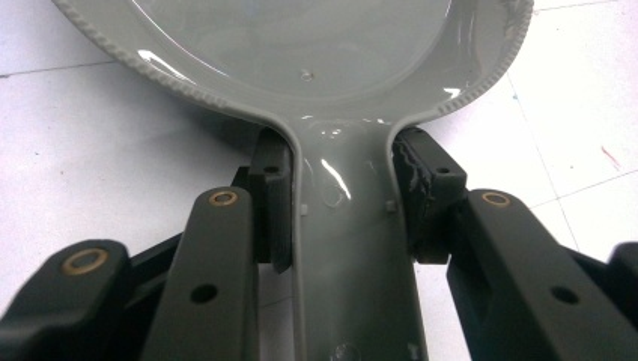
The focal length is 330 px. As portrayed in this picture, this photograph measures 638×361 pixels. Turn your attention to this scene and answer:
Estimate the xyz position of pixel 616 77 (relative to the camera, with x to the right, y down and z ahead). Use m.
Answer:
(0.156, -0.054, 0.170)

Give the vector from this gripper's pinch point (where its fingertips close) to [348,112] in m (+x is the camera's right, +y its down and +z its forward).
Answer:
(0.005, -0.019, 0.003)

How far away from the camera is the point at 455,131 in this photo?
139 millimetres

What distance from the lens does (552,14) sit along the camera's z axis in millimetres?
169

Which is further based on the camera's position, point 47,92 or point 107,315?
point 47,92

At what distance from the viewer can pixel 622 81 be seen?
0.170m

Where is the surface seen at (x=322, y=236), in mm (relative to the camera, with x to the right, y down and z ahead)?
(1, 15, 88)

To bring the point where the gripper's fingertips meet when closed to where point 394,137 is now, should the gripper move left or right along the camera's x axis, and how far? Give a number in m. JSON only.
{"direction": "right", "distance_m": 0.018}

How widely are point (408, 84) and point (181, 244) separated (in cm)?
10.2

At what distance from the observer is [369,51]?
0.438 feet

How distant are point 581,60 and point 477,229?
158 millimetres

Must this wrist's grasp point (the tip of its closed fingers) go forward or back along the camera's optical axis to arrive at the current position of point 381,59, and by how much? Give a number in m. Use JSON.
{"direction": "forward", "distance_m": 0.026}

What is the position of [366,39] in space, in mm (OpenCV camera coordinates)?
(19, -58, 135)

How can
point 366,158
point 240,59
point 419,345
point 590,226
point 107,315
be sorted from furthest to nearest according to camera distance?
point 590,226
point 240,59
point 366,158
point 419,345
point 107,315

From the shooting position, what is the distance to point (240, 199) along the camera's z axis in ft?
0.245

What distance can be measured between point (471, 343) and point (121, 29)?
0.396 ft

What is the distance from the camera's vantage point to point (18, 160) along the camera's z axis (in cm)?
9.7

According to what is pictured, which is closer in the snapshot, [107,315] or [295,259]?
[107,315]

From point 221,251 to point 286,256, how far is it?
29 millimetres

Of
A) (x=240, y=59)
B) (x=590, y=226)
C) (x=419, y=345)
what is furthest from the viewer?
(x=590, y=226)

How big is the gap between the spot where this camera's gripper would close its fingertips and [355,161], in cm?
1.2

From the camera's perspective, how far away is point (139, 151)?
106 mm

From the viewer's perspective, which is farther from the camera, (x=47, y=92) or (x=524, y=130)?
(x=524, y=130)

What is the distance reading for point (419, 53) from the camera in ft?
0.453

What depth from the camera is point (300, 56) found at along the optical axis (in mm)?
126

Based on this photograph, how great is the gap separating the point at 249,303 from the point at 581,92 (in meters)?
0.191

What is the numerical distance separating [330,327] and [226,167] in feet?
0.206
